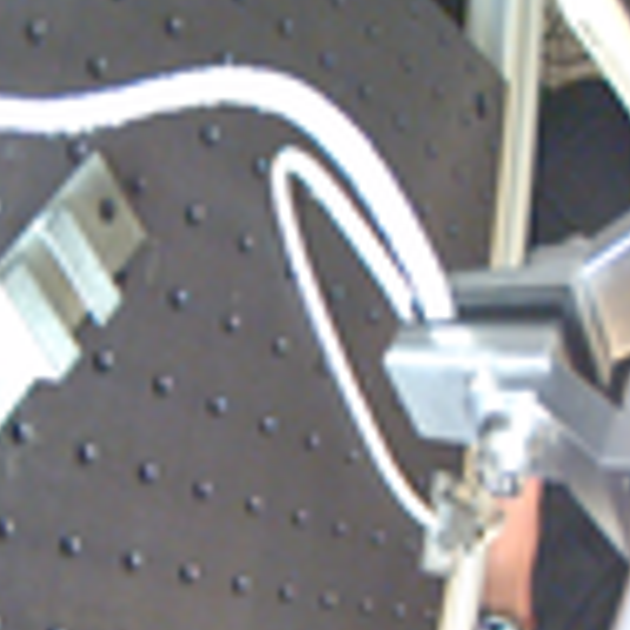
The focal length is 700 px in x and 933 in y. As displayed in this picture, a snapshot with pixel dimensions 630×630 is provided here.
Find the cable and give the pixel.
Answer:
[354, 208]

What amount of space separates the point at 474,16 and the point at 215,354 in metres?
0.296

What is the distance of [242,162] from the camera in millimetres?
274

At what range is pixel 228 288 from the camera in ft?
0.883

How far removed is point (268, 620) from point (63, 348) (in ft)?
0.439

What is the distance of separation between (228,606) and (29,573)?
0.276 ft

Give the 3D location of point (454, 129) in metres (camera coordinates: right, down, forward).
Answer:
(0.075, -0.075, 0.366)

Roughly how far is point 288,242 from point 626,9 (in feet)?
1.562

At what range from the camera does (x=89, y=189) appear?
0.227 metres

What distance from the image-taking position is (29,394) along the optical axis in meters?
0.216

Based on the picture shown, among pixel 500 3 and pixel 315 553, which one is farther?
pixel 500 3

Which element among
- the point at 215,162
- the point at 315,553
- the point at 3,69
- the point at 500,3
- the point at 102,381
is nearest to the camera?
the point at 3,69

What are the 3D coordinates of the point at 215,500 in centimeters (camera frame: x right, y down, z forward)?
(-3.8, 5.4, 26.3)

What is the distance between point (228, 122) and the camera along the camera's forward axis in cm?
27.0

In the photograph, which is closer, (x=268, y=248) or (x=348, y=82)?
(x=268, y=248)

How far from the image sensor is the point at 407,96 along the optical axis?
34.1 centimetres

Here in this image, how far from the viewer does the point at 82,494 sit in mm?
228

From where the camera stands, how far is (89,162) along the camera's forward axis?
22.8 centimetres
